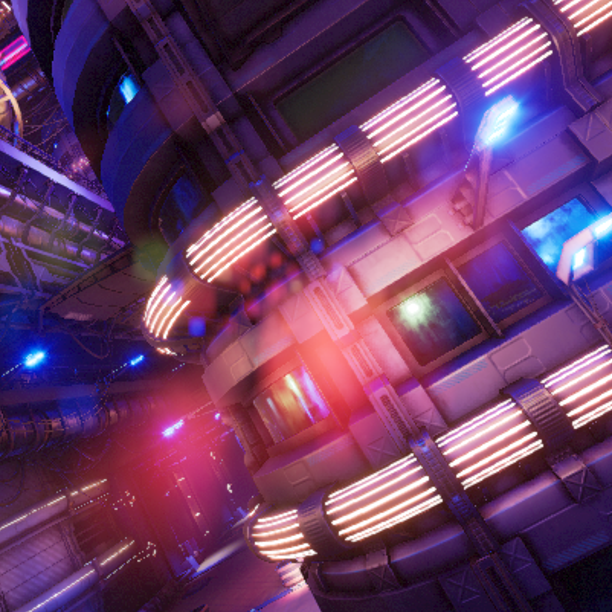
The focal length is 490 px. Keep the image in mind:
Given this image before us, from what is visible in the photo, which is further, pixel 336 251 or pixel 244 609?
pixel 244 609

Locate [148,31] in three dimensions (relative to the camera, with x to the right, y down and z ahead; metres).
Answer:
(-3.21, -5.59, 9.39)

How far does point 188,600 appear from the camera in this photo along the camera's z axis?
96.8 feet

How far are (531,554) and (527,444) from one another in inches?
71.7

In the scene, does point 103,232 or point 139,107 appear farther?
point 103,232

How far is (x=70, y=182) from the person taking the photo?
19.8 metres

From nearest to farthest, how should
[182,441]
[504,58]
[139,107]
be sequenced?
[504,58]
[139,107]
[182,441]

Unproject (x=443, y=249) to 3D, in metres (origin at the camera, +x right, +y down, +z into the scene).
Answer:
(2.21, -0.95, 8.19)

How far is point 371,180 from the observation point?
26.2ft

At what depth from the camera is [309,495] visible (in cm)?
860

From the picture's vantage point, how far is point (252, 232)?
7.93m

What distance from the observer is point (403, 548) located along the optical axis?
318 inches

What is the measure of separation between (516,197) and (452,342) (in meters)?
2.60

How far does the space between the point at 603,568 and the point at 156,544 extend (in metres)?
35.3

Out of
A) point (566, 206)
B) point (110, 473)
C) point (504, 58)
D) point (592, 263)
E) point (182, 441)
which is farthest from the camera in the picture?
point (182, 441)

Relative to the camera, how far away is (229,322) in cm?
905

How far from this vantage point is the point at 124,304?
1788 centimetres

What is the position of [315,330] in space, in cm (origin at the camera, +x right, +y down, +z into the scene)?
(12, 38, 811)

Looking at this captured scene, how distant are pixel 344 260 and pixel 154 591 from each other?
114 ft

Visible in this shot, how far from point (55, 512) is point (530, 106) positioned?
32.9 m

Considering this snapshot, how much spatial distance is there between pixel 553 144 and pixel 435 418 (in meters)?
4.79

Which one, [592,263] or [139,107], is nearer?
[592,263]

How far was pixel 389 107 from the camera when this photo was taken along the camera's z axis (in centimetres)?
779
